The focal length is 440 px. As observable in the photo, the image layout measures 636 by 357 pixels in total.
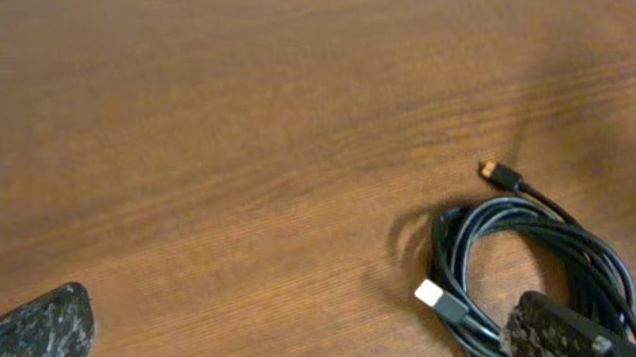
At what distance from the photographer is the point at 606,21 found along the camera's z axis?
0.431 m

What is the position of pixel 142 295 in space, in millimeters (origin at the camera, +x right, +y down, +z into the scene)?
(-111, 74, 280)

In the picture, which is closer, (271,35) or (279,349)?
(279,349)

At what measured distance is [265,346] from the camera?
275mm

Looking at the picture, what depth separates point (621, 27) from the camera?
0.429 metres

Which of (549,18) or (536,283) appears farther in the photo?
(549,18)

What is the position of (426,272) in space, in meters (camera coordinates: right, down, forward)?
(0.073, 0.063, 0.303)

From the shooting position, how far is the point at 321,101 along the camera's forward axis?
14.08 inches

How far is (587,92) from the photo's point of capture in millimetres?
387

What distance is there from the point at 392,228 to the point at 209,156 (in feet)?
0.468

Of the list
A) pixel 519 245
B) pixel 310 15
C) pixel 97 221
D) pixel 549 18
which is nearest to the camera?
pixel 97 221

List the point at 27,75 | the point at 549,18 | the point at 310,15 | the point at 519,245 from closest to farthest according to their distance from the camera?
the point at 519,245
the point at 27,75
the point at 310,15
the point at 549,18

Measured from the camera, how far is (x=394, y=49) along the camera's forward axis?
38.9cm

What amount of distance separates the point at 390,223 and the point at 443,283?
0.187 feet

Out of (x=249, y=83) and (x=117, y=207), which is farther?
(x=249, y=83)

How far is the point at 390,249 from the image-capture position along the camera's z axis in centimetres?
30.9

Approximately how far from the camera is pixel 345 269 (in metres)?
0.300

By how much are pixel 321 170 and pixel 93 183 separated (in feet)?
0.536

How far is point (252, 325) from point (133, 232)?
10.1 cm

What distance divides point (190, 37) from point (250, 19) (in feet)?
0.183

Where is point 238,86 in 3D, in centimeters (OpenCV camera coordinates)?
(-6.5, -7.6, 35.7)

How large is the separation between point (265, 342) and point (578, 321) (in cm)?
22.4

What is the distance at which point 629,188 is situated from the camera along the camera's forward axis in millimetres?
348
